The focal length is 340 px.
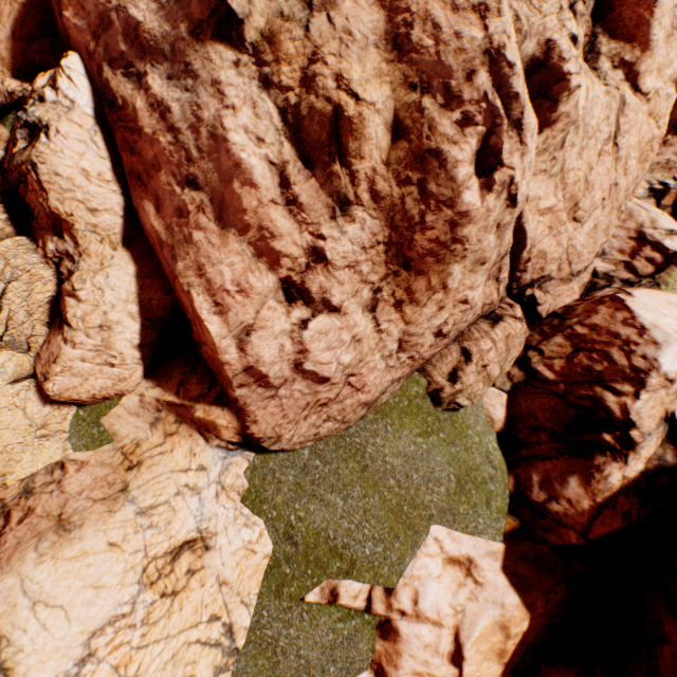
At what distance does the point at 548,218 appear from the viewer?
710 centimetres

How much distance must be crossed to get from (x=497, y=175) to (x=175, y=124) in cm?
457

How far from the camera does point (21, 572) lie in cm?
434

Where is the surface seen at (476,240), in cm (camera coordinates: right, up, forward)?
(199, 141, 488)

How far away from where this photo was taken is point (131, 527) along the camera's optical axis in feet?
16.5

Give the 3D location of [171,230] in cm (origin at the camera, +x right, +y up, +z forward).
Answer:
(-258, 168, 524)

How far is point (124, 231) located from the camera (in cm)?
577

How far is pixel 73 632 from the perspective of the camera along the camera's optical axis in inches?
162

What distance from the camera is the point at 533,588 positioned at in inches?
261

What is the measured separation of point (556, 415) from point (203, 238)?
752 cm

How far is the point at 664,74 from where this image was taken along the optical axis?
25.2 feet

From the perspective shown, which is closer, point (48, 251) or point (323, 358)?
point (323, 358)

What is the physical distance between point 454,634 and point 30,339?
29.6 ft

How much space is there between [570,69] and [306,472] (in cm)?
829

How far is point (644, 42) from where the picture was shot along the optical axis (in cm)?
707

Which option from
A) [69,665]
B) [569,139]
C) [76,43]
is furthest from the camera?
[569,139]

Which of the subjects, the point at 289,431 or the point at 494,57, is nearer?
the point at 494,57

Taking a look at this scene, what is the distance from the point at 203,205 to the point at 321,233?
5.87 ft

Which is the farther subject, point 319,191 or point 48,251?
point 48,251

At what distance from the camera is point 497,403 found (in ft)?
24.7

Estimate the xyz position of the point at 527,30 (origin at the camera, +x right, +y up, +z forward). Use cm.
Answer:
(307, 501, 550)

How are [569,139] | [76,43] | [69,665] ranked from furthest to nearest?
[569,139], [76,43], [69,665]

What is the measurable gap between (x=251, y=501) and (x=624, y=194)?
11.5 m
